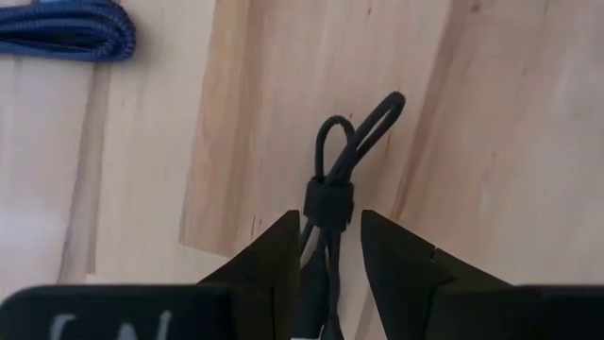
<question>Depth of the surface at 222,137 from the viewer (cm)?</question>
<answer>It's about 13.1 cm away.</answer>
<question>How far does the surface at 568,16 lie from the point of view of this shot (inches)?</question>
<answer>It's roughly 4.3 in from the lens.</answer>
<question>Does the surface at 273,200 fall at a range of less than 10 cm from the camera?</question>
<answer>Nope.</answer>
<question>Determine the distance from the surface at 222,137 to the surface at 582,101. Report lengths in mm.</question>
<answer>It's about 142 mm.</answer>
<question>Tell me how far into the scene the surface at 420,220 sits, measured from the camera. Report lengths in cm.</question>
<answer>The surface at 420,220 sits about 12.7 cm away.</answer>
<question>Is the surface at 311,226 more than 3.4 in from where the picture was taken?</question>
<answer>Yep.</answer>
